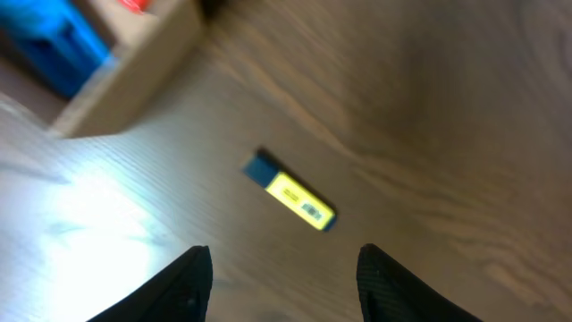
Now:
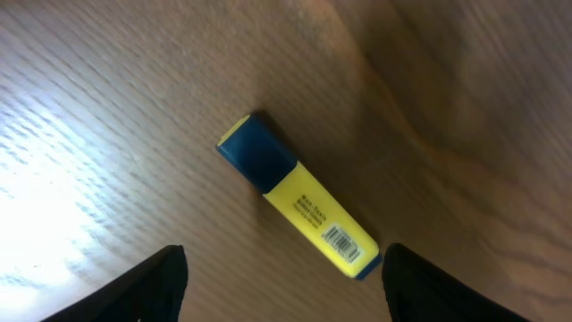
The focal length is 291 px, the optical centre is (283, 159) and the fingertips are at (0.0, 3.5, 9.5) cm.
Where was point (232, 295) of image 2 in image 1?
[265, 257]
